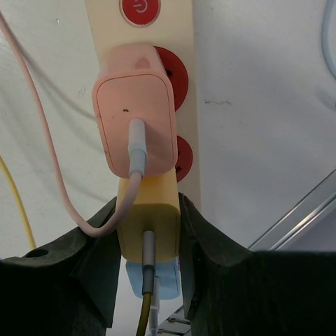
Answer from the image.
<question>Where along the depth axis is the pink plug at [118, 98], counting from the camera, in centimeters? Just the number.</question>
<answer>9.4</answer>
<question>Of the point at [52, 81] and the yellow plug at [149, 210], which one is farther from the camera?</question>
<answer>point at [52, 81]</answer>
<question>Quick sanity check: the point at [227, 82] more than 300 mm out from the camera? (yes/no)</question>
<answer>No.</answer>
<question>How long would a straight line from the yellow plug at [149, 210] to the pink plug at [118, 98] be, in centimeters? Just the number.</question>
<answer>4.4</answer>
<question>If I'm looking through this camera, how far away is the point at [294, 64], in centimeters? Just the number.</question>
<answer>16.3</answer>
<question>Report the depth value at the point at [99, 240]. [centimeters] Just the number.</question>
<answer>8.4</answer>
